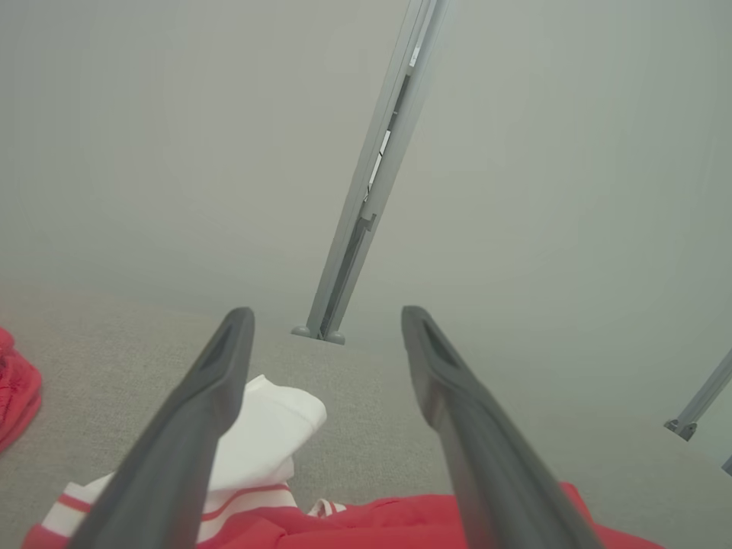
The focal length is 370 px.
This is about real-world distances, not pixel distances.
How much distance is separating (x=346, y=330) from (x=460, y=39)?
56.6cm

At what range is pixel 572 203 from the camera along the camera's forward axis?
0.77 metres

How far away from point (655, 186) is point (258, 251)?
2.594ft

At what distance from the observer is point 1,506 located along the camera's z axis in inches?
6.76

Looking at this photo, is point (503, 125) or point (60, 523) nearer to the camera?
point (60, 523)

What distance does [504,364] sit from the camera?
88.3 cm

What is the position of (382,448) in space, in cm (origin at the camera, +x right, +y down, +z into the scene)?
(1.4, 14.8, 31.4)

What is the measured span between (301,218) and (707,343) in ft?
3.37

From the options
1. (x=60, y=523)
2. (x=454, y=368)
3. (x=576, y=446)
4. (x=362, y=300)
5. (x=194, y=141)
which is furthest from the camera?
(x=362, y=300)

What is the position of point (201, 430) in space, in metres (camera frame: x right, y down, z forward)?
(-0.031, 0.029, 0.066)

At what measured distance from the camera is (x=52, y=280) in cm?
64.1

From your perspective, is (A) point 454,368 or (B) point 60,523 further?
(B) point 60,523

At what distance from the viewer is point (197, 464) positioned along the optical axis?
0.207ft

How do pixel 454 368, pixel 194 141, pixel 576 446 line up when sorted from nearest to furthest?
pixel 454 368 → pixel 576 446 → pixel 194 141

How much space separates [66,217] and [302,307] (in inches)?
17.71

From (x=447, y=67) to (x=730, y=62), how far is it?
0.54 meters

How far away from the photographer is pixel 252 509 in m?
0.21

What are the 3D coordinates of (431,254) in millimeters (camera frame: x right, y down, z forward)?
(131, -40, 763)

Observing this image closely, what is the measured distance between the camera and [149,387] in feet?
0.95

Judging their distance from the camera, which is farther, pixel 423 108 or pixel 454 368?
pixel 423 108

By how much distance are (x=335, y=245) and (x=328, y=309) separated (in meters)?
0.14

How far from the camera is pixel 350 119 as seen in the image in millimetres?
644

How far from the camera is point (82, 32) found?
20.83 inches
